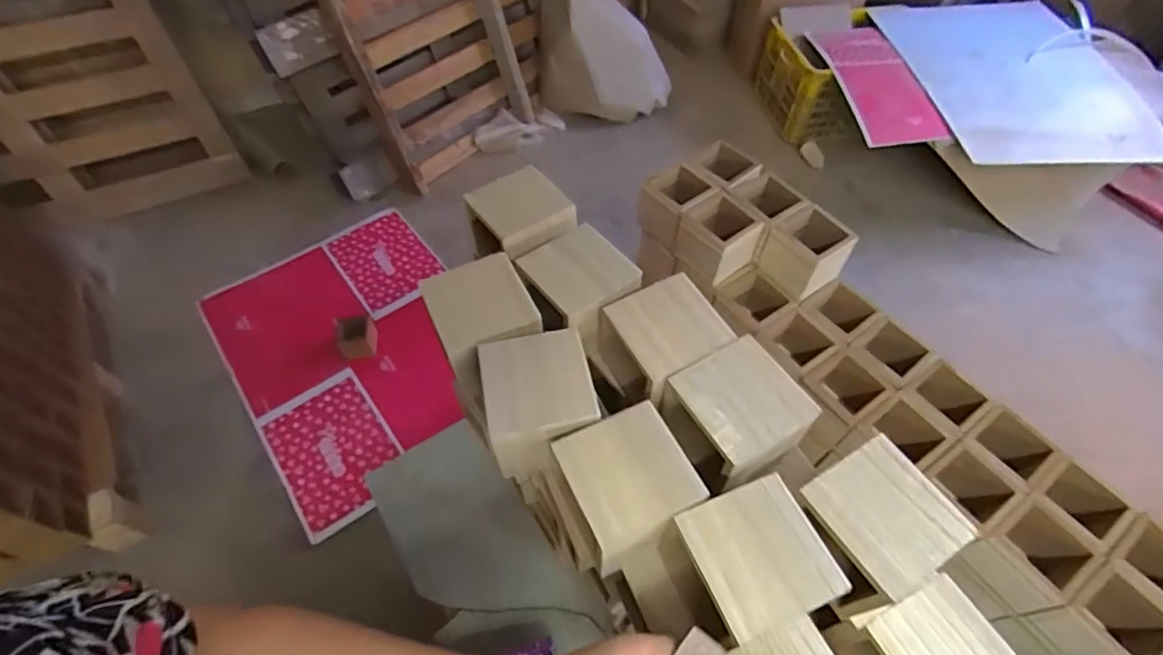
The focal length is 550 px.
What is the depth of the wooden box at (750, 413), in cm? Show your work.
Edges: (686, 454), (788, 373)
True size ≈ 11.3 cm
Size in pixels = √((788 - 686)² + (454 - 373)²) = 130 px
Depth = focal length · true size / size in pixels = 550 · 11.3 / 130 = 47.8 cm
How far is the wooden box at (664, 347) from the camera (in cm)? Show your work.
Edges: (605, 376), (702, 294)
True size ≈ 12.0 cm
Size in pixels = √((702 - 605)² + (376 - 294)²) = 127 px
Depth = focal length · true size / size in pixels = 550 · 12.0 / 127 = 52.0 cm
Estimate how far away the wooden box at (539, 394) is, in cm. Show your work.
Edges: (506, 339), (532, 474)
True size ≈ 12.2 cm
Size in pixels = √((532 - 506)² + (474 - 339)²) = 137 px
Depth = focal length · true size / size in pixels = 550 · 12.2 / 137 = 49.0 cm
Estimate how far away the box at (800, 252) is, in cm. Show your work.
Edges: (830, 214), (776, 286)
True size ≈ 14.1 cm
Size in pixels = √((830 - 776)² + (286 - 214)²) = 90 px
Depth = focal length · true size / size in pixels = 550 · 14.1 / 90 = 86.2 cm
